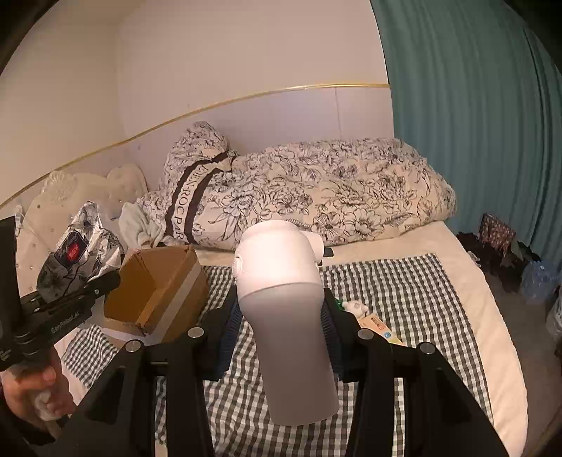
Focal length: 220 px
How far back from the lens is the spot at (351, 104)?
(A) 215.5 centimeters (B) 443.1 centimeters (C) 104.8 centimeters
C
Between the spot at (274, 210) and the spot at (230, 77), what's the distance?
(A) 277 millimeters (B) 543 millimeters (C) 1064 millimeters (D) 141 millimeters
C
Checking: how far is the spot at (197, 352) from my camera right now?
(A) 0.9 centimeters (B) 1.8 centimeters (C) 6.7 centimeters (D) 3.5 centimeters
C
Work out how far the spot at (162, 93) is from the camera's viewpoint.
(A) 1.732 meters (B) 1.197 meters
B
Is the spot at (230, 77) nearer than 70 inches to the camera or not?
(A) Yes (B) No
A
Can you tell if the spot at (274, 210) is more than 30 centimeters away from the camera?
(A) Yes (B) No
A
